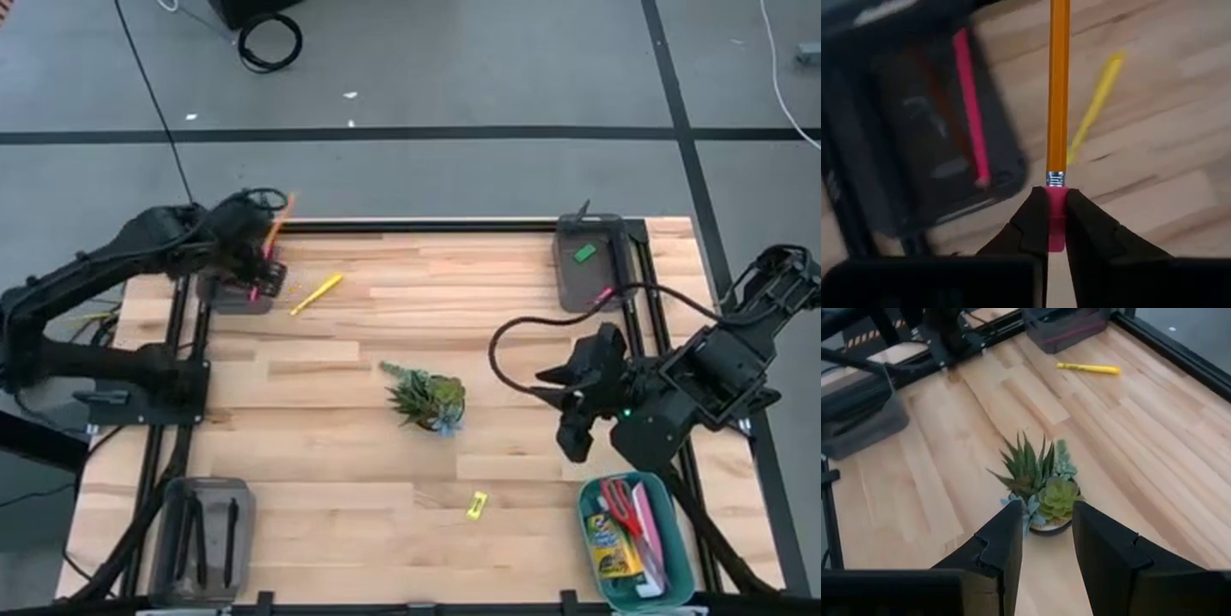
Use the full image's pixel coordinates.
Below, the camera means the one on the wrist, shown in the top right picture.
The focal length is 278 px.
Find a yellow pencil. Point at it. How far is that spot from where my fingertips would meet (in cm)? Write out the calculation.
Where the fingertips would meet: at (1058, 205), depth ≈ 11.0 cm
Yellow pencil: at (1097, 98), depth ≈ 29.7 cm
Forward = object depth − fingertip depth = 29.7 − 11.0 = 18.7 cm
Right of the fingertips ≈ 5.9 cm
Down from the fingertips ≈ -8.1 cm
Straight-line distance = √(forward² + right² + down²) = √(18.7² + 5.9² + (-8.1)²) = 21.2 cm
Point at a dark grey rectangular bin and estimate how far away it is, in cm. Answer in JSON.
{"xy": [912, 128], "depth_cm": 30.0}
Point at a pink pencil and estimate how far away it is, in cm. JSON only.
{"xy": [969, 102], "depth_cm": 29.9}
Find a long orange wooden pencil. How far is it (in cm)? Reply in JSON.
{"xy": [1057, 85], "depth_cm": 10.3}
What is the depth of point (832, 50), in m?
0.28
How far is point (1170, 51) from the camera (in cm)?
30.5
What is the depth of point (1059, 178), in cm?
10.2
